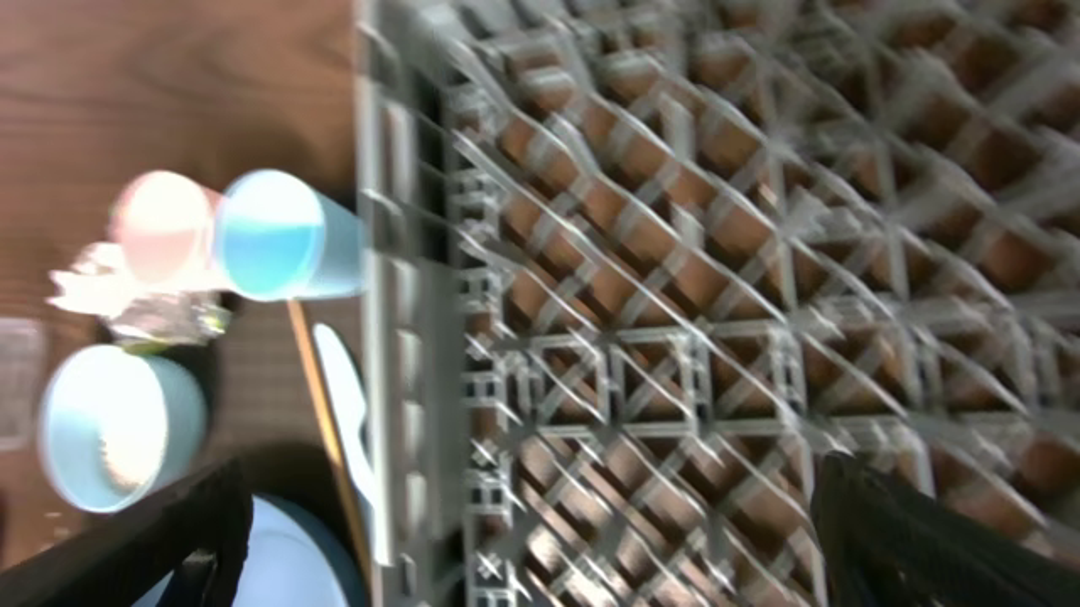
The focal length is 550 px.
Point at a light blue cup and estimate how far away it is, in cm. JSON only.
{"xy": [291, 238], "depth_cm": 36.5}
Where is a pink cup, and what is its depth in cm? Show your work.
Pixel: (162, 213)
Opposite edges: (162, 170), (171, 291)
Apparent size = √((171 − 162)² + (291 − 170)²) = 121 px
Real size ≈ 7.8 cm
Depth = focal length × real size / apparent size = 550 × 7.8 / 121 = 35.5 cm
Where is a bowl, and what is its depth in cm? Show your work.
Pixel: (122, 427)
Opposite edges: (98, 512), (139, 357)
Apparent size = √((139 − 98)² + (512 − 357)²) = 160 px
Real size ≈ 12.0 cm
Depth = focal length × real size / apparent size = 550 × 12.0 / 160 = 41.2 cm
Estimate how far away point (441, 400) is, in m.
0.331
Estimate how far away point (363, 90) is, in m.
0.296
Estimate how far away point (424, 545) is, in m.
0.300
